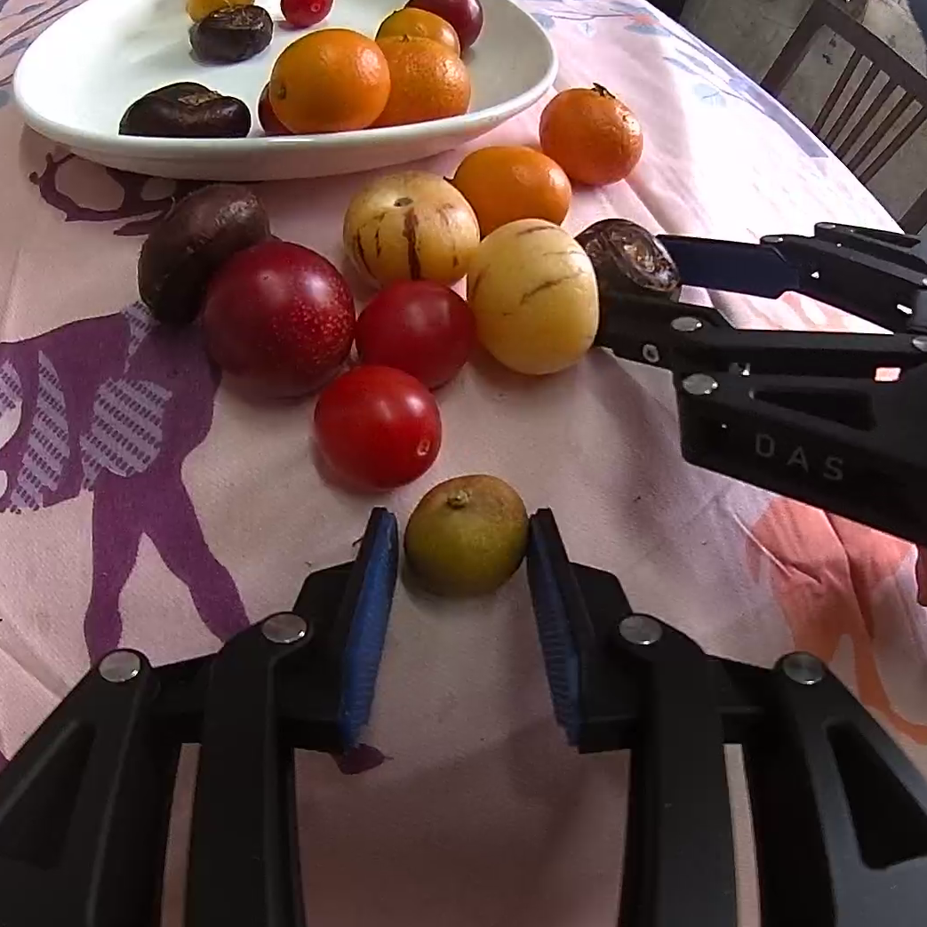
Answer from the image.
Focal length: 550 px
Trimming the picture from its left side, which would disappear sooner: the dark red plum or the small olive-brown fruit at 464,535? Format: JSON
Answer:
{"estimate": "the dark red plum"}
Swinging the camera right or left: which one points it more away from the brown chestnut? Format: JSON
Answer:
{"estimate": "right"}
Hauling the small olive-brown fruit at 464,535 over to the dark red plum, which side of the small olive-brown fruit at 464,535 is the trailing side, right or left? Format: JSON
Answer:
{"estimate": "right"}
Would the brown chestnut have to move leftward in the picture to reach its centre? Format: JSON
Answer:
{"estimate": "no"}
